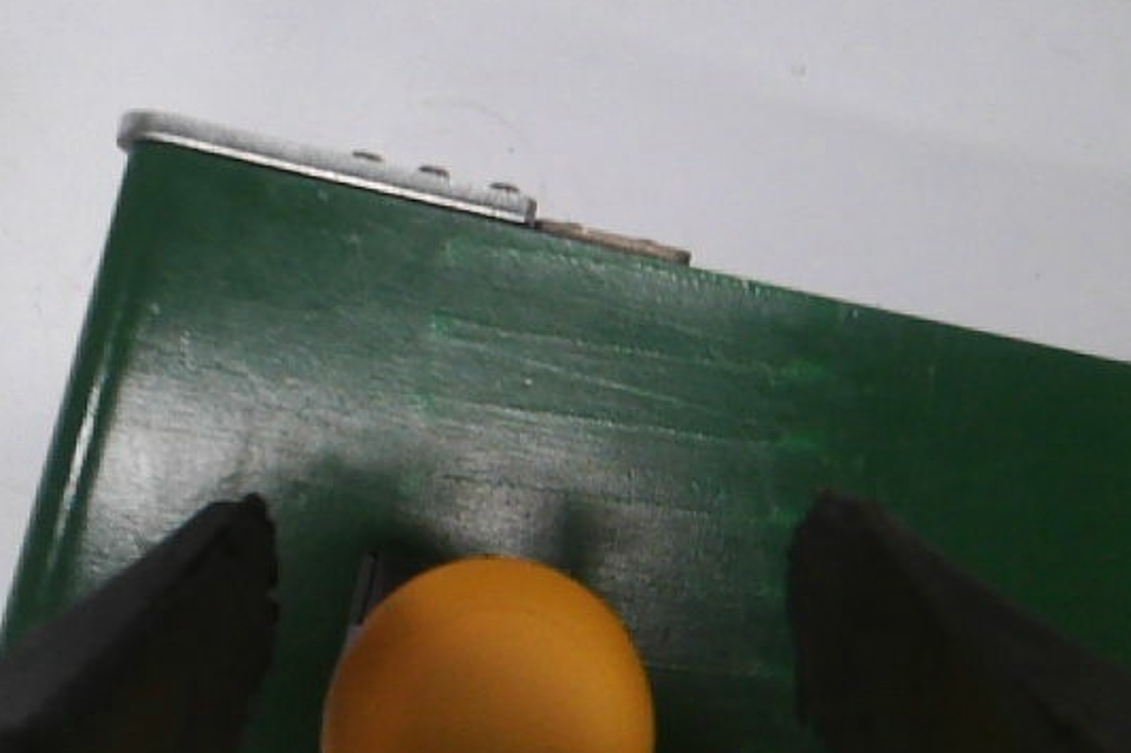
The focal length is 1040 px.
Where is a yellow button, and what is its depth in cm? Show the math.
Position in the image: (486, 737)
Opposite edges: (325, 721), (652, 721)
Size in pixels = 652 - 325 = 327 px
True size ~ 4.0 cm
Distance = focal length * true size / size in pixels = 1040 * 4.0 / 327 = 12.7 cm
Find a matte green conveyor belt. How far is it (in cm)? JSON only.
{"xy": [431, 380], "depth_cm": 20.1}
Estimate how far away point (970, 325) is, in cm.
29.3
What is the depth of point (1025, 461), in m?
0.215
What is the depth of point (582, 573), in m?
0.199
